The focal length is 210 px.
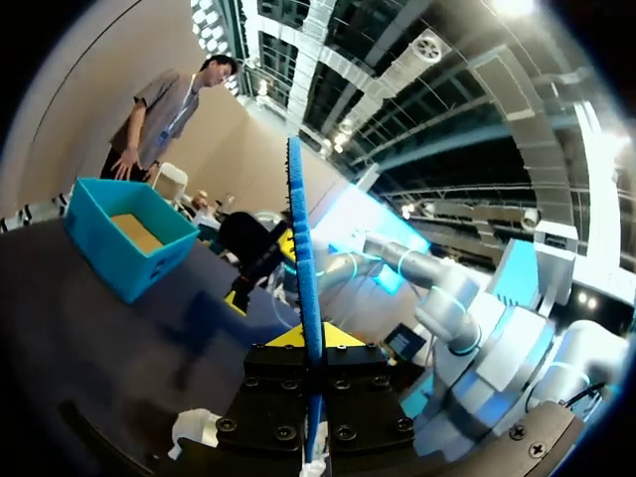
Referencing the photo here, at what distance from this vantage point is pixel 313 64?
10.552 ft

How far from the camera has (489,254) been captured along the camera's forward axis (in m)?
4.64

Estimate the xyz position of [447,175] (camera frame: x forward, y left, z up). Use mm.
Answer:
(4513, -3436, 1780)

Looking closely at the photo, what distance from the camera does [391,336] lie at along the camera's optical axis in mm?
2559

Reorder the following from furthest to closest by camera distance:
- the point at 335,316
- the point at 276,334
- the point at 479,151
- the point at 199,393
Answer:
the point at 479,151 → the point at 335,316 → the point at 276,334 → the point at 199,393

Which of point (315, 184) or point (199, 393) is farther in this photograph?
point (315, 184)

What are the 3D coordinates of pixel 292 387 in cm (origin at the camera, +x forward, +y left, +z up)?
(6.7, 0.9, -5.5)

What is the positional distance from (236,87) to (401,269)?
678.5cm

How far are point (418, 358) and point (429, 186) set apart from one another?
4.59m

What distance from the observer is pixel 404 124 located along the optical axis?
13.477ft

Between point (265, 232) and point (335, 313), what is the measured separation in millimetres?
2145

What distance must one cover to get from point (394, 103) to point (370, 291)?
163.63 inches

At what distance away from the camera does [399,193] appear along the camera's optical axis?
5.91m

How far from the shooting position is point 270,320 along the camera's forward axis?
31.77 inches

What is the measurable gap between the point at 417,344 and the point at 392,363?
1.293 ft

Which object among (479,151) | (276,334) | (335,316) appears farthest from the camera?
(479,151)

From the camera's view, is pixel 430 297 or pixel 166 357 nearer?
pixel 166 357

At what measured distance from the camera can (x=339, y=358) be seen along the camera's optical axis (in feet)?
0.25

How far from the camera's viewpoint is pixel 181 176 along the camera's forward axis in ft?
6.70

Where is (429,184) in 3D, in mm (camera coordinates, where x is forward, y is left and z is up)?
(5057, -3145, 1638)

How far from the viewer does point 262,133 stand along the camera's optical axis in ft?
7.57

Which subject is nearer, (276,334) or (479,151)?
(276,334)

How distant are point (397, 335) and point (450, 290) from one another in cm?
247.4
